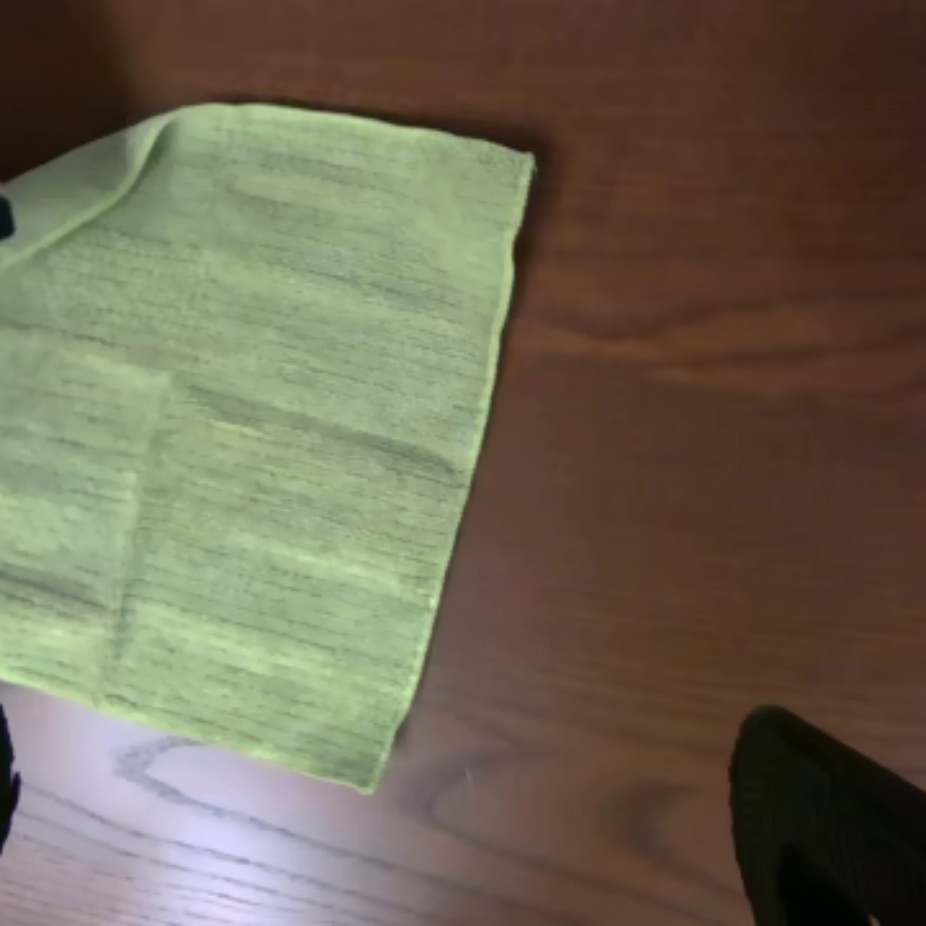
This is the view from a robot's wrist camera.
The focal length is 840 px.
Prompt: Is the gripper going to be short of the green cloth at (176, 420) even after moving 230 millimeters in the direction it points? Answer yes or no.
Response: Yes.

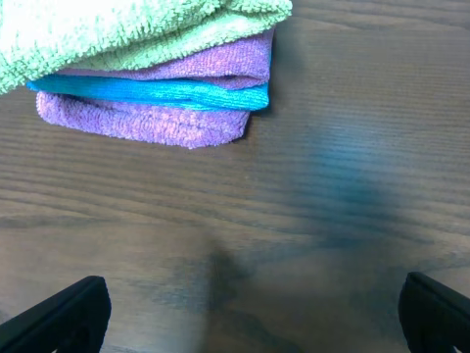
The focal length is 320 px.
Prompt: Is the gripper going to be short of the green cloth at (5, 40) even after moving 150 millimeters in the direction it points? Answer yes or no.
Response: No.

